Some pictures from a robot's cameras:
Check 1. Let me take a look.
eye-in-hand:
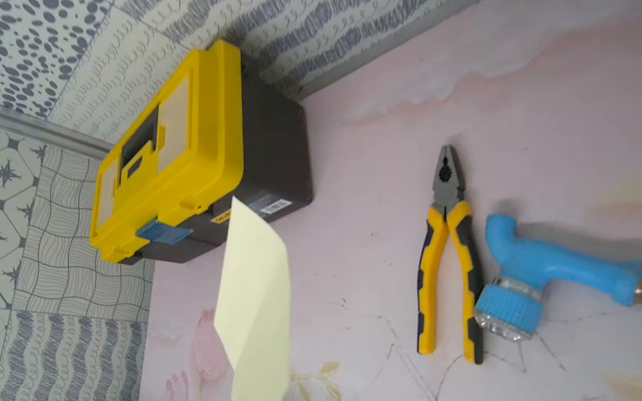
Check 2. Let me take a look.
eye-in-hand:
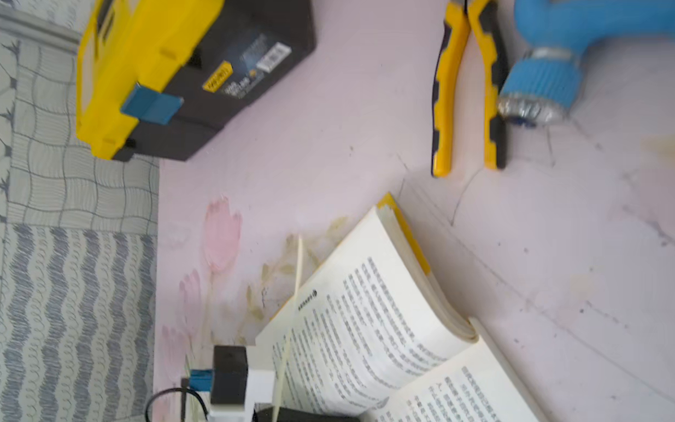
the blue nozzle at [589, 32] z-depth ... 25.0cm.
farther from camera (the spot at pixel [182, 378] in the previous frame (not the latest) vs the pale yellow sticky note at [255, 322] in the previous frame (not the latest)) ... The spot at pixel [182, 378] in the previous frame (not the latest).
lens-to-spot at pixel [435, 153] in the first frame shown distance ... 40.9cm.
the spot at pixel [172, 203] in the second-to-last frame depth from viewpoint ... 42.4cm.
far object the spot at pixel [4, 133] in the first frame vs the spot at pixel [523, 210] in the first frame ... The spot at pixel [4, 133] in the first frame.
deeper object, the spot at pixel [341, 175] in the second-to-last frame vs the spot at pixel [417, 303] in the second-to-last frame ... The spot at pixel [341, 175] in the second-to-last frame.
